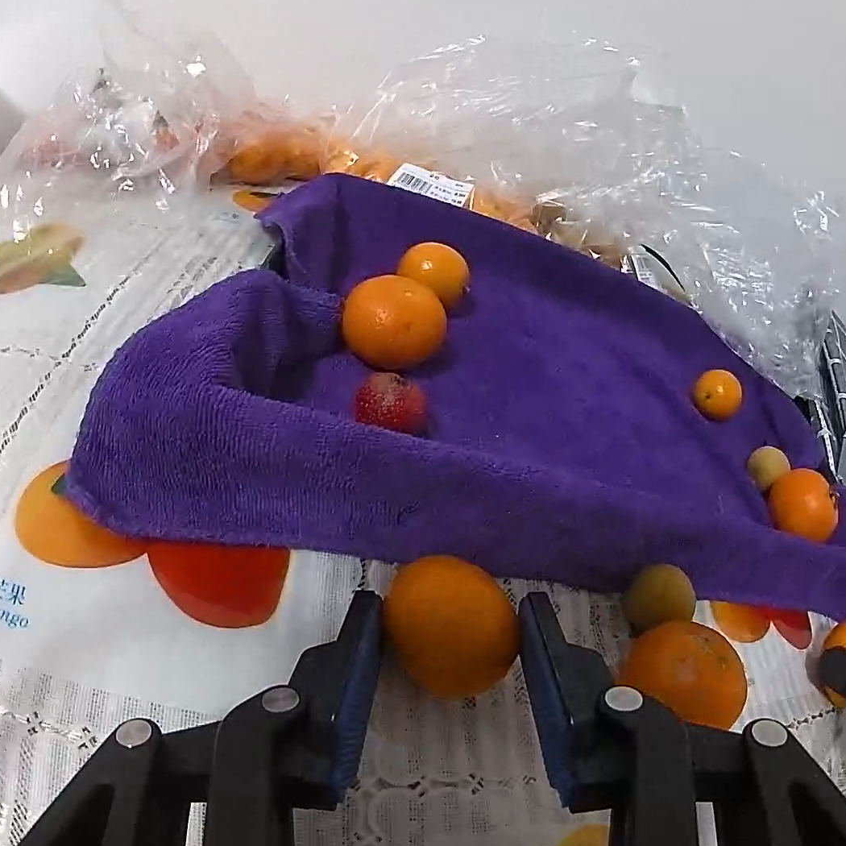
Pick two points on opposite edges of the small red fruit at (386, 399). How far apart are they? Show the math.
Physical span ≈ 2.3 cm
Edges: (356, 392), (425, 409)
Apparent span = √((425 - 356)² + (409 - 392)²) = 71 px
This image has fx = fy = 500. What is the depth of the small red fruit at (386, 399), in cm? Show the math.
Distance from the camera = focal length × physical span / apparent span = 500 × 2.3 / 71 = 16.2 cm
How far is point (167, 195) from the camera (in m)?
0.209
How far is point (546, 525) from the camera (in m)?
0.139
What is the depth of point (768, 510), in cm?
23.0
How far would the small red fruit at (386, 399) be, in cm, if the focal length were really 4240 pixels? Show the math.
Distance from the camera = focal length × physical span / apparent span = 4240 × 2.3 / 71 = 137.4 cm
